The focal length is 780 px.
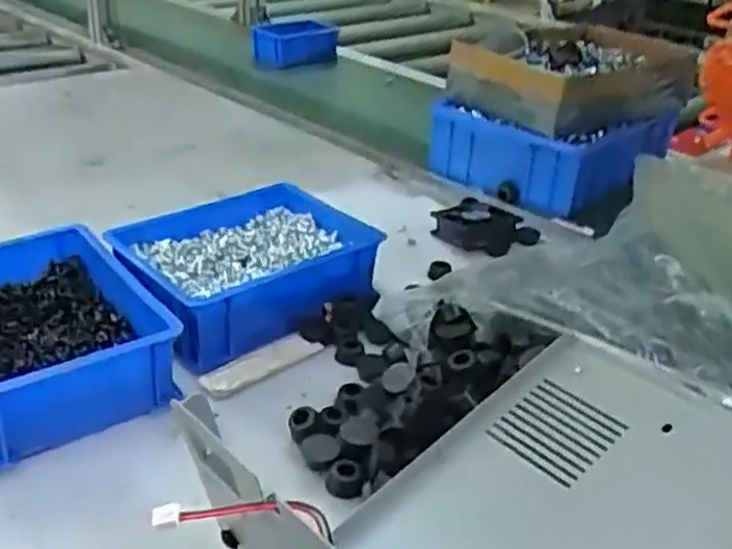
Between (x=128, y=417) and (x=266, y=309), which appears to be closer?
(x=128, y=417)

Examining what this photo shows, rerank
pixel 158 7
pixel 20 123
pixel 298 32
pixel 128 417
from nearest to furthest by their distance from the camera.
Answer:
pixel 128 417 → pixel 20 123 → pixel 298 32 → pixel 158 7

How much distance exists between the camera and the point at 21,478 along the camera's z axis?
1.587 ft

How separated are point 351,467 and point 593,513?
14.8 cm

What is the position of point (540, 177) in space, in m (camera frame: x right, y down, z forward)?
(0.194, -0.109, 0.878)

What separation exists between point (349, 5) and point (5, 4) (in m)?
0.955

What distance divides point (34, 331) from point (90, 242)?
0.087m

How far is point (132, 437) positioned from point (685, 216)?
52.6 centimetres

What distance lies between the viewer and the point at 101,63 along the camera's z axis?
1.391m

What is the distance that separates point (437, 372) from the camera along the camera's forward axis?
0.538 m

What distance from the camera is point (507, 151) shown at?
2.945 feet

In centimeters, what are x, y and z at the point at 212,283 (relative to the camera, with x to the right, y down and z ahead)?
(-12.6, 0.7, 63.9)

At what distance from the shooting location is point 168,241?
0.664 meters

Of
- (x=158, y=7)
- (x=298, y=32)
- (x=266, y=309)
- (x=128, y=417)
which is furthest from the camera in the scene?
(x=158, y=7)

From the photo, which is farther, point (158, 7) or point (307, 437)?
point (158, 7)

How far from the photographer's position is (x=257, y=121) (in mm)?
1158

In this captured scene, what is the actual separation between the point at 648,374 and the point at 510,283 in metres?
0.141

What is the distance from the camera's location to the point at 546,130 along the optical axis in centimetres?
84.7

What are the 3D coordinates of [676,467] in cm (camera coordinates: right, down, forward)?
(17.0, 10.6, 43.7)

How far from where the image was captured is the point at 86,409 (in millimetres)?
509

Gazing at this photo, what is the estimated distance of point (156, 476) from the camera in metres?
0.492

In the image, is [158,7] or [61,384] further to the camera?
[158,7]

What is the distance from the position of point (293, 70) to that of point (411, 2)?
106.0cm
